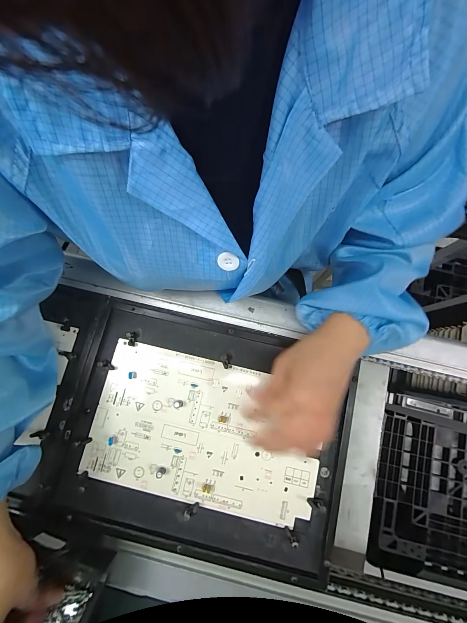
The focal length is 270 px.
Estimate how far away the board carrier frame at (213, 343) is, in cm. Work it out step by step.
Opposite edges: (53, 406), (342, 480)
True size ≈ 38.1 cm
Size in the image = √((342 - 53)² + (480 - 406)²) = 298 px
Distance from the camera = focal length · true size / size in the image = 270 · 38.1 / 298 = 34.5 cm
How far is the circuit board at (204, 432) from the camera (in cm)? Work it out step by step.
Opposite edges: (96, 406), (319, 464)
True size ≈ 29.4 cm
Size in the image = √((319 - 96)² + (464 - 406)²) = 230 px
Distance from the camera = focal length · true size / size in the image = 270 · 29.4 / 230 = 34.5 cm
